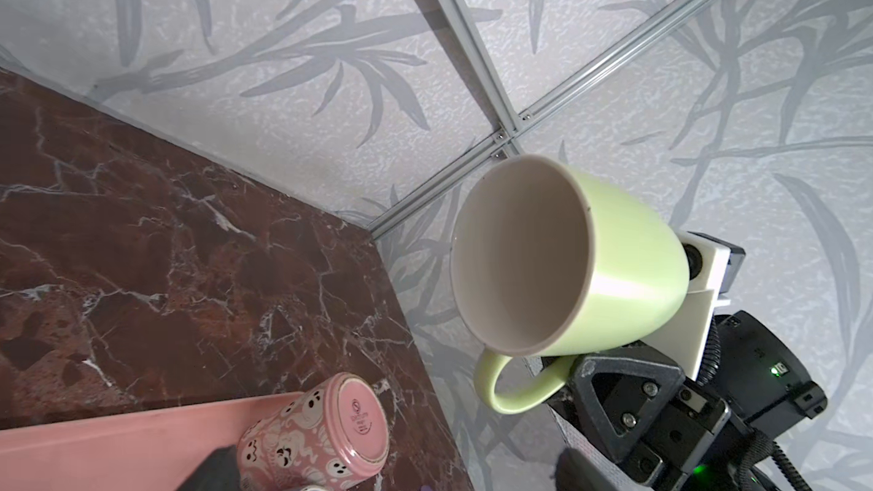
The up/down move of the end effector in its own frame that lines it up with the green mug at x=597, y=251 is 0.015 m up.
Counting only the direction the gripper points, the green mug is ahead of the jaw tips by 0.069 m.
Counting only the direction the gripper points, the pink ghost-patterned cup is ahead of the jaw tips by 0.167 m.
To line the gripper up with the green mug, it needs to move 0.071 m to the right.
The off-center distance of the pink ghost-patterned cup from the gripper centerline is 0.063 m to the left.
